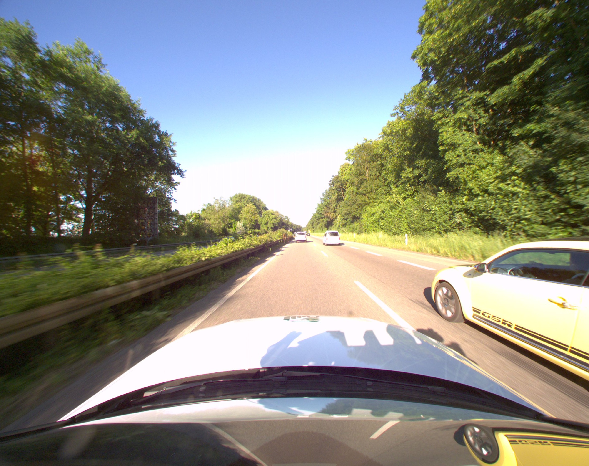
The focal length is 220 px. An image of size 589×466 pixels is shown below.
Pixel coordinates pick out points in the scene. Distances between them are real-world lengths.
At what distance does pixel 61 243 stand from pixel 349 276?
24.9 metres

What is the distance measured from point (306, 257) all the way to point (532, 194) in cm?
1176

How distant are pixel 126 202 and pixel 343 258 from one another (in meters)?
27.2

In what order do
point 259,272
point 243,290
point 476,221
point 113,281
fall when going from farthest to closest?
point 476,221 > point 259,272 > point 243,290 > point 113,281

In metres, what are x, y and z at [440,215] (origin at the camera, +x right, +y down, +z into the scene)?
(11.76, -1.35, 18.34)

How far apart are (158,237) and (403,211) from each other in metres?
29.1

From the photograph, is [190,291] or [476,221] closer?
[190,291]

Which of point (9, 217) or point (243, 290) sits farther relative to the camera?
point (9, 217)

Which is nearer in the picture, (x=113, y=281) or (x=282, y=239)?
(x=113, y=281)

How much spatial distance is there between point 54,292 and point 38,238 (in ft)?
78.7

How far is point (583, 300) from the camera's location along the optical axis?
2.00m

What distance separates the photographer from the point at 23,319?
7.53ft

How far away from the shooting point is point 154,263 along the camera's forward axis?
182 inches

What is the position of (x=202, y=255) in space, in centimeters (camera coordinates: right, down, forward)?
(-292, 70, 669)

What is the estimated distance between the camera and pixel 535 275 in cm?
227

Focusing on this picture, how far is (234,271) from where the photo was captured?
8252 millimetres

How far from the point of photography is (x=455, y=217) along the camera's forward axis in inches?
654

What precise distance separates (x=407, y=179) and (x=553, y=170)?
1641 cm

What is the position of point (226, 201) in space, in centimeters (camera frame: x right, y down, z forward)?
(-2032, -848, 6182)

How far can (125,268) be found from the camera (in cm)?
393

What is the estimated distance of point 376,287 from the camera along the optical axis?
612 cm

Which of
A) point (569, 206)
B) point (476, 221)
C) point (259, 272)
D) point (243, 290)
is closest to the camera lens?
point (243, 290)

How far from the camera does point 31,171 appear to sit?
56.6 ft
